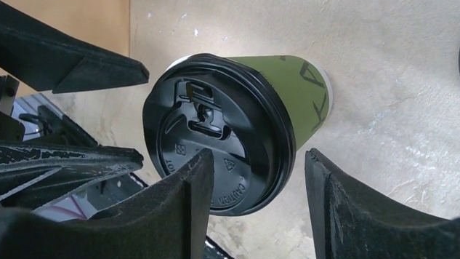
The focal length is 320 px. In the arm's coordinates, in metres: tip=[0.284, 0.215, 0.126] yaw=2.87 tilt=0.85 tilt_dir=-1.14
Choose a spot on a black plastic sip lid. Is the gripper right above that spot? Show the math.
Black plastic sip lid: at (214, 108)
Spot straight below the gripper: (258, 153)
Offset right in the picture ≈ -0.020 m
Offset up in the picture ≈ 0.020 m
Picture right, in the arm's axes = (cos(yaw), sin(yaw)) = (cos(2.87), sin(2.87)) = (-0.963, 0.268)
Picture up, in the arm's axes = (-sin(yaw), cos(yaw)) = (-0.268, -0.963)
Move = offset right × picture right + offset up × picture up = -0.020 × (-0.963, 0.268) + 0.020 × (-0.268, -0.963) = (0.014, -0.025) m
New position = tip + move = (0.284, 0.215) + (0.014, -0.025) = (0.298, 0.190) m
Length of the move = √(0.014² + (-0.025)²) = 0.029 m
Lined up (within 0.02 m)? 0.029 ≥ 0.02, so no
